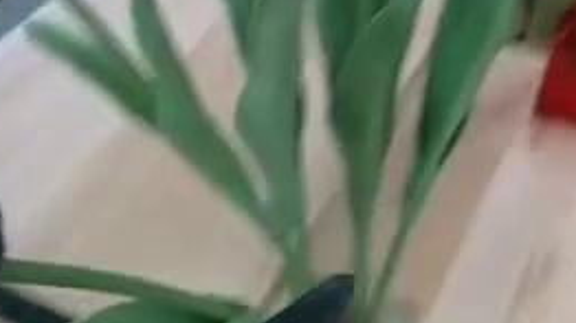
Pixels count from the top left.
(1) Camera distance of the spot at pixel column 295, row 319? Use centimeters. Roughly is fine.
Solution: Depth: 9 cm.
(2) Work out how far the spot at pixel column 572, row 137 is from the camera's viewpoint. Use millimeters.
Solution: Looks like 487 mm.
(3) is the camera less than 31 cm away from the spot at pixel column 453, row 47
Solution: yes
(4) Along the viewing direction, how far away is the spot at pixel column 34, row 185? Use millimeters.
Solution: The camera is 516 mm from the spot at pixel column 34, row 185.
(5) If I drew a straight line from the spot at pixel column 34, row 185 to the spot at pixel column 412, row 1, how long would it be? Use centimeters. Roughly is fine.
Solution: Estimated: 37 cm.
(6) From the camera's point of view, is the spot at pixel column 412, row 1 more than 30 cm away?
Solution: no
